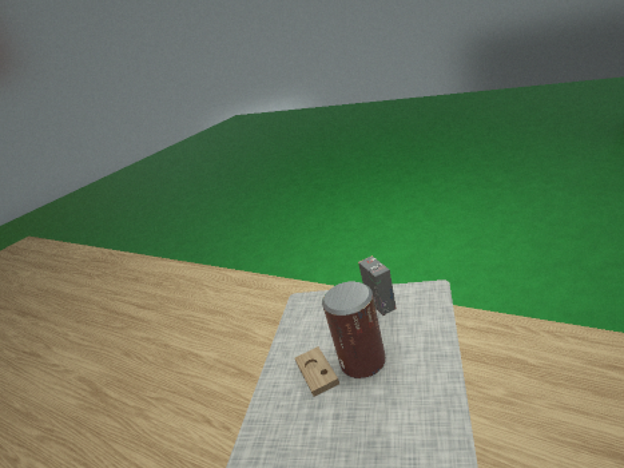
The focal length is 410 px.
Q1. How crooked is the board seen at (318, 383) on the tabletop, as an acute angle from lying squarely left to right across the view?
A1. 69 deg.

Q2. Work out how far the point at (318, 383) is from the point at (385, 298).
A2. 17.1 centimetres.

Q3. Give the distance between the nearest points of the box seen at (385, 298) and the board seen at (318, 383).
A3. 11.6 centimetres.

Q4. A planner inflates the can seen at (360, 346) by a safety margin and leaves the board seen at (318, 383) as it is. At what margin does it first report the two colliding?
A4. 1.2 centimetres.

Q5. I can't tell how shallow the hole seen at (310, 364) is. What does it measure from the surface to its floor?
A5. 0.6 centimetres.

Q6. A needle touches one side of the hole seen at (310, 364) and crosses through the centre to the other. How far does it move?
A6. 2.0 centimetres.

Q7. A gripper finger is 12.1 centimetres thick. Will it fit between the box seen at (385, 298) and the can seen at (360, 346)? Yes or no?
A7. No.

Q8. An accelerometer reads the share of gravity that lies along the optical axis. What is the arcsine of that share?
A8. 27 deg.

